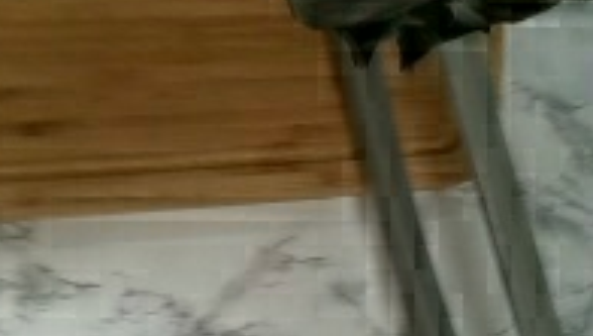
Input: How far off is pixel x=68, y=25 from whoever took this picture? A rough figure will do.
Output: Roughly 399 mm from the viewpoint.
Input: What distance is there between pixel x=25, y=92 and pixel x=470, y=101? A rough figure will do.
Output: I'd say 184 mm.
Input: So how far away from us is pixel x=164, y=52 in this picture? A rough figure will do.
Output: Its depth is about 409 mm.
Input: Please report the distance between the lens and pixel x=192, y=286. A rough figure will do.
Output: I'd say 415 mm.
